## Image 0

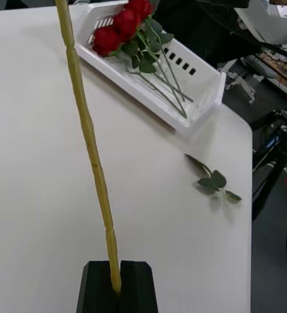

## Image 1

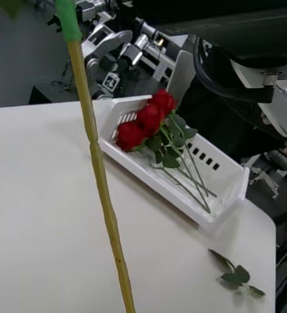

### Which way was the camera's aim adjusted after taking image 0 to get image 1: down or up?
up

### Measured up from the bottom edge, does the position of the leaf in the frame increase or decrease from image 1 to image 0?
increase

